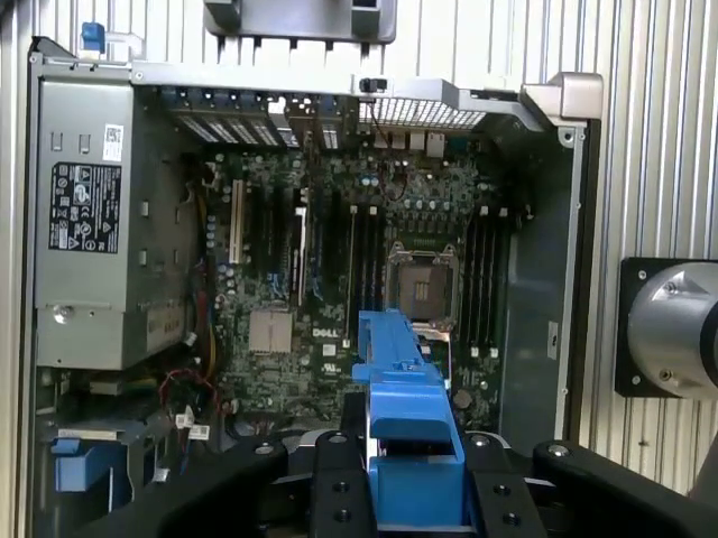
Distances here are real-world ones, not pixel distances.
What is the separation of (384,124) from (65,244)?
28.9cm

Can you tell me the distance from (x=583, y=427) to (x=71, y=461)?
1.680 ft

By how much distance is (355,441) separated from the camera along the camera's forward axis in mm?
104

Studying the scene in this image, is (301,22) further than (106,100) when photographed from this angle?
Yes

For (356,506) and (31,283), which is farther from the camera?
(31,283)

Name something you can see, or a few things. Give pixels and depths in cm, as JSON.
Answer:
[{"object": "disk", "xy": [405, 409], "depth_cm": 10.3}, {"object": "motherboard", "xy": [338, 280], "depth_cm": 46.7}]

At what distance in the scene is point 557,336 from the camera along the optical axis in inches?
13.82

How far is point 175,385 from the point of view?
0.419 metres

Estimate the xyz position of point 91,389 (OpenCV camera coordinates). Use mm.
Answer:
(-232, 101, 374)

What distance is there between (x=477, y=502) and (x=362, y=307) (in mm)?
384

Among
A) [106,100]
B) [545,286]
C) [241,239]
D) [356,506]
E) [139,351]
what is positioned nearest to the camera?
[356,506]

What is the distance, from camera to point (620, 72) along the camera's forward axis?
0.489 meters

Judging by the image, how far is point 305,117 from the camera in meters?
0.354

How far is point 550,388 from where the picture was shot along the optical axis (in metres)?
0.353

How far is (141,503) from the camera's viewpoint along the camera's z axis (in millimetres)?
81

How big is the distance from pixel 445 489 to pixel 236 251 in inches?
15.44

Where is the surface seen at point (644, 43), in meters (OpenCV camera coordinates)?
(0.318, -0.257, 0.489)

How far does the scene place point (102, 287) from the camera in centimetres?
31.9
